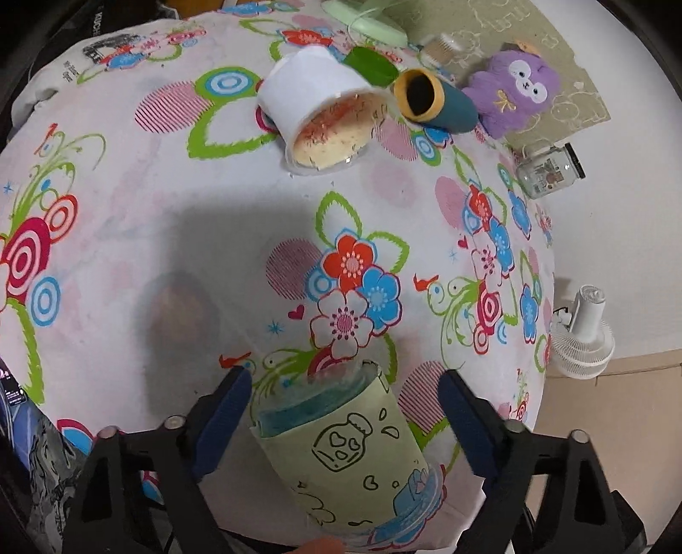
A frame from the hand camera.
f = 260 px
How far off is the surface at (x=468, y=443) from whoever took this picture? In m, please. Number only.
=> 0.075
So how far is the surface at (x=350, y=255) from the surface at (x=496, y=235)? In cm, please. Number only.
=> 22.4
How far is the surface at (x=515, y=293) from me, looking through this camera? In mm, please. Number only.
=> 285
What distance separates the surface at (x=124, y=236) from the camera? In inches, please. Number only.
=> 4.1
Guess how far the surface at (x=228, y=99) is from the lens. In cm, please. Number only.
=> 14.1
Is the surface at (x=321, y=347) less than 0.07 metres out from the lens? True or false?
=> false
